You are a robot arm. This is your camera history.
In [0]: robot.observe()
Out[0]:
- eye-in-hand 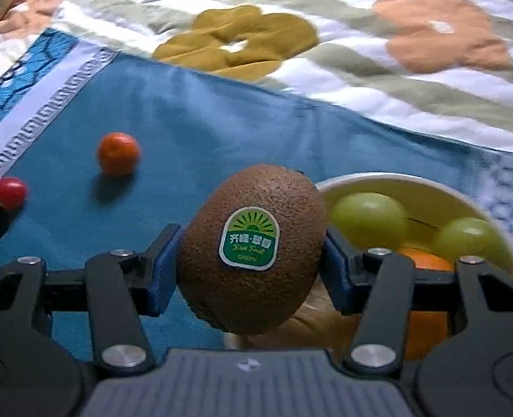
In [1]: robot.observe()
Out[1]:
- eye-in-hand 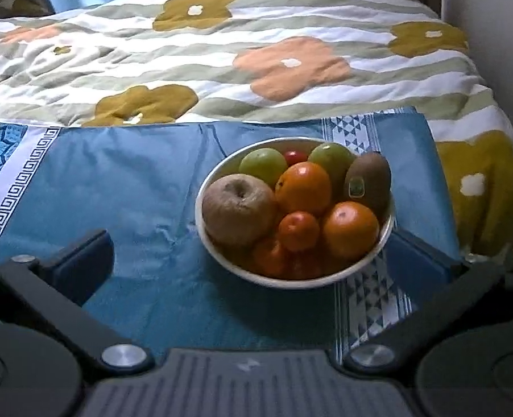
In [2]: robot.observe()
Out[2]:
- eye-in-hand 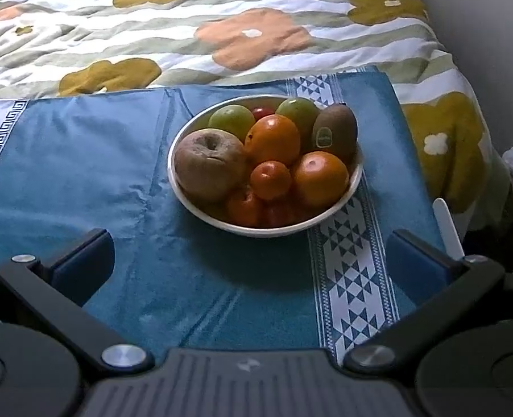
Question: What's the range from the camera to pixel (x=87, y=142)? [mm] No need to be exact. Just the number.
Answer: 502

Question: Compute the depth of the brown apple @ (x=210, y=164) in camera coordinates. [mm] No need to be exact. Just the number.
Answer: 381

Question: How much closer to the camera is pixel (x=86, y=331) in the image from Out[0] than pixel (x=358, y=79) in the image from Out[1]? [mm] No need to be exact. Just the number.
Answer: 678

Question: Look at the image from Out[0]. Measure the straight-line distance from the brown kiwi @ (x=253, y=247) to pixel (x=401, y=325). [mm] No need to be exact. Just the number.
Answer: 55

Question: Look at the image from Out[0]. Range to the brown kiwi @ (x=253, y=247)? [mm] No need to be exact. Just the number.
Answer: 118

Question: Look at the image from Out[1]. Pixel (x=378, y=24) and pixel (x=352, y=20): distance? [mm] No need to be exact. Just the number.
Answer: 77

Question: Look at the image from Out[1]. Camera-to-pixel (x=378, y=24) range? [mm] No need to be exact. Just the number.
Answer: 1117

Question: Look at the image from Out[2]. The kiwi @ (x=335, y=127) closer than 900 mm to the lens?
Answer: yes

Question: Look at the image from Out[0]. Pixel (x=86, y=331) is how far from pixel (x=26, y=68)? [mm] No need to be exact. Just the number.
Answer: 340

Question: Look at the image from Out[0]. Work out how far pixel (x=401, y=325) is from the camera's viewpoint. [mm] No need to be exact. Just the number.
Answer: 71

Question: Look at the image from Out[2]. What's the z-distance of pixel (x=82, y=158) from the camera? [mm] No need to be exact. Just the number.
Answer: 486

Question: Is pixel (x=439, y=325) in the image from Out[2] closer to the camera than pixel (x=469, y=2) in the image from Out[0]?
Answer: yes

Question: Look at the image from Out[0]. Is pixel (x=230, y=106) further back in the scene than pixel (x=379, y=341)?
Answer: yes

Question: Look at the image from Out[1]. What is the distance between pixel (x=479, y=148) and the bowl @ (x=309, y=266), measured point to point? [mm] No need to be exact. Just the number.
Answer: 532

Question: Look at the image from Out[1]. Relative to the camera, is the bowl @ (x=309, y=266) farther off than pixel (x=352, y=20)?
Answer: no

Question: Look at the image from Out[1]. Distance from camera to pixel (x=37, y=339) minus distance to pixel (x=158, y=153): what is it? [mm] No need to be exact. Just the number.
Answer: -480

